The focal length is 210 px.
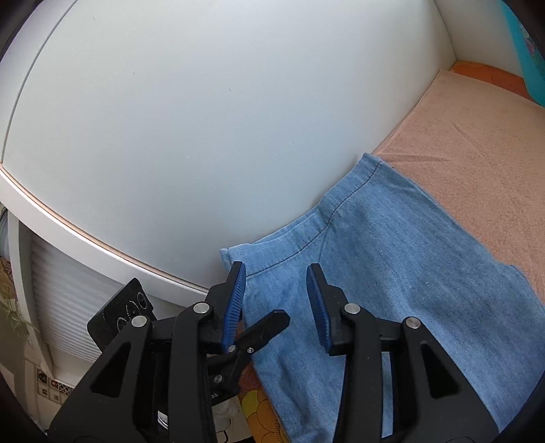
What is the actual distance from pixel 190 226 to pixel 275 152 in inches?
4.87

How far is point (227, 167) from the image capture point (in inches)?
8.00

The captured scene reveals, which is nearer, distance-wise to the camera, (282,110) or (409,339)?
(409,339)

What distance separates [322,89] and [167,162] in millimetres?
175

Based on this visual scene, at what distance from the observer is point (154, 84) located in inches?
5.32

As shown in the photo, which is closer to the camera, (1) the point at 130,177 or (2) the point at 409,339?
(2) the point at 409,339

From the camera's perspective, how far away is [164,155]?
0.174m

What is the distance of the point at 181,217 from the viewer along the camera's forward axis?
0.704ft

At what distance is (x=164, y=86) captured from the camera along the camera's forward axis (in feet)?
0.459

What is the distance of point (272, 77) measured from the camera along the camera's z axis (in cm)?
16.8

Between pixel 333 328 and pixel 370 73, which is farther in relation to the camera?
pixel 370 73

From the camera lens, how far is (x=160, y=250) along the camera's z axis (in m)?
0.229

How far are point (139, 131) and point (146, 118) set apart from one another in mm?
14

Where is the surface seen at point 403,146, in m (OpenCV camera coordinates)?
(0.189, -0.101, 0.251)

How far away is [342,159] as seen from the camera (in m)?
0.253

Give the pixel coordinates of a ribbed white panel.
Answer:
(58, 307)

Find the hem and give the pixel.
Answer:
[283,252]

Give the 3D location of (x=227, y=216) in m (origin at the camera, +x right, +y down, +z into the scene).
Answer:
(-0.051, 0.000, 0.235)

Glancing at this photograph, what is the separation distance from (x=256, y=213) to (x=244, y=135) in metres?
0.095
